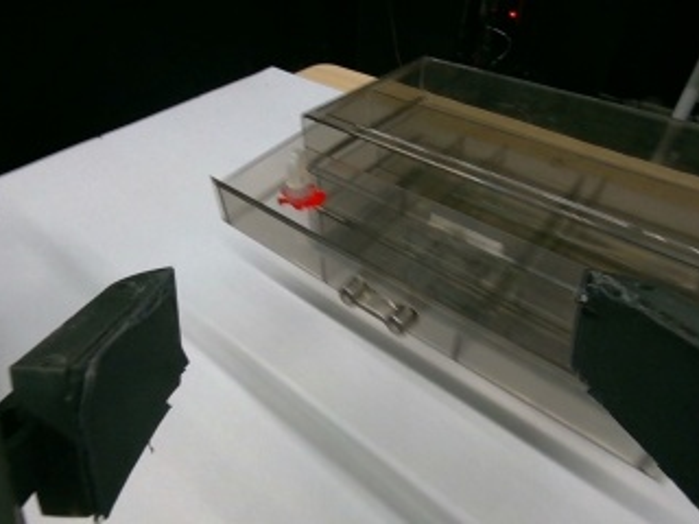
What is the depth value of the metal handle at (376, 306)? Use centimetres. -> 20.1 centimetres
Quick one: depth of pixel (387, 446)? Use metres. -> 0.241 metres
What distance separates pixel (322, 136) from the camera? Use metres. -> 0.281 metres
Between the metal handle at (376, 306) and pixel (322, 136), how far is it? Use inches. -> 5.0 inches
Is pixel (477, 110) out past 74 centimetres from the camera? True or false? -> false
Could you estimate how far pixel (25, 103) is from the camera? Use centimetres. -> 79.3 centimetres
